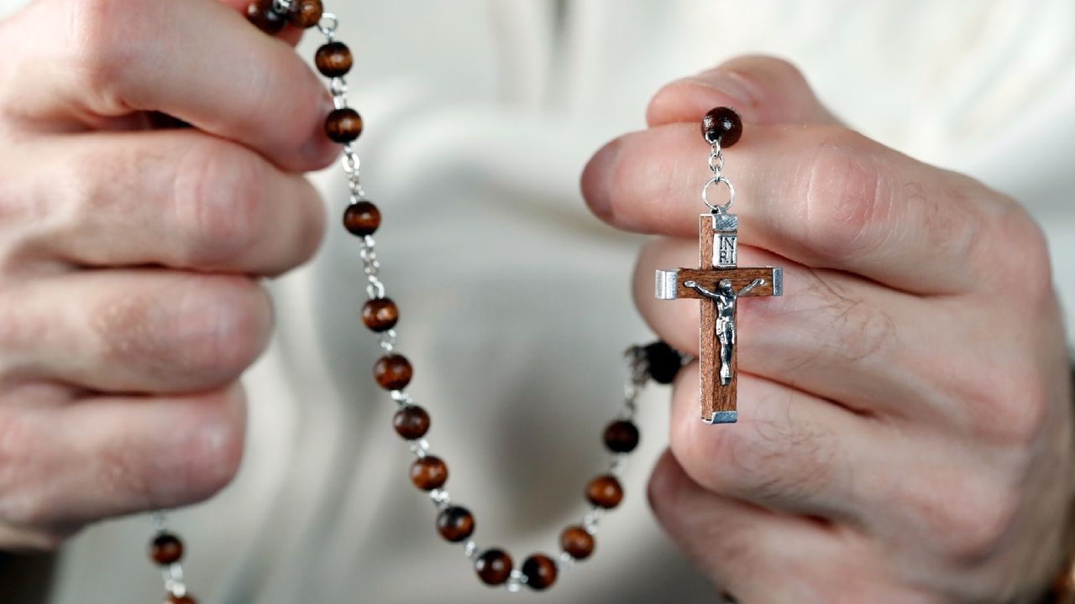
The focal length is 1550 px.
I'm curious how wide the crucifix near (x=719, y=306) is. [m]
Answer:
0.021m
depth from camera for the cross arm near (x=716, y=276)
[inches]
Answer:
10.2in
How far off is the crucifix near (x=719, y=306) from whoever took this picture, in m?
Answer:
0.262m
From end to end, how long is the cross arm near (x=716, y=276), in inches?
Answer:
0.8in
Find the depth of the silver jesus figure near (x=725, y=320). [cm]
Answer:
26.4cm
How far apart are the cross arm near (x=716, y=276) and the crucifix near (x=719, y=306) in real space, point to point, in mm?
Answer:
6mm
